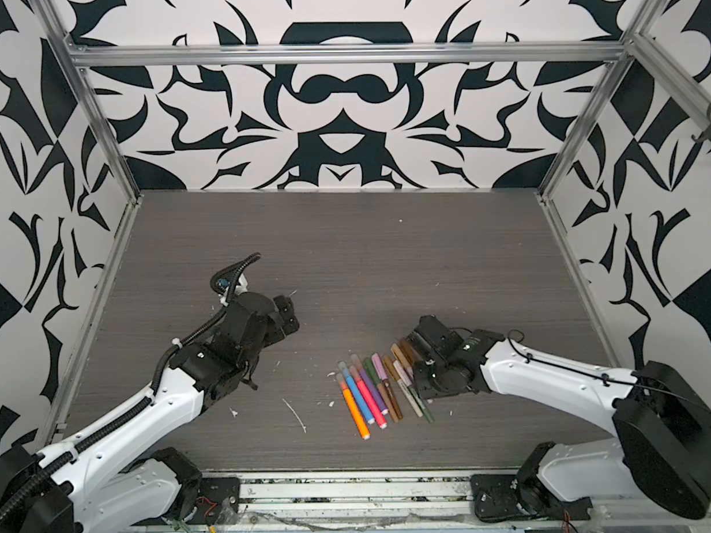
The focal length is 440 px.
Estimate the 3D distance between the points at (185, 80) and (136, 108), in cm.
15.7
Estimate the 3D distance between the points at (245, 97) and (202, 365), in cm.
69.1
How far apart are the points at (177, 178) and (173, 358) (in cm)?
76.8
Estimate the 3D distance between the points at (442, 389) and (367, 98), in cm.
68.2
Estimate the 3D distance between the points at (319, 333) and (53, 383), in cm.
56.7
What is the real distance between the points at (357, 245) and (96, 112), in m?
0.710
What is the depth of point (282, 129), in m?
1.122
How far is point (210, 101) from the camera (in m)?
1.061
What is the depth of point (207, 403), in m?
0.580
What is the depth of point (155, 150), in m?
1.168
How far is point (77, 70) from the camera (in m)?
0.959
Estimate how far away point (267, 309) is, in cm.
63.7
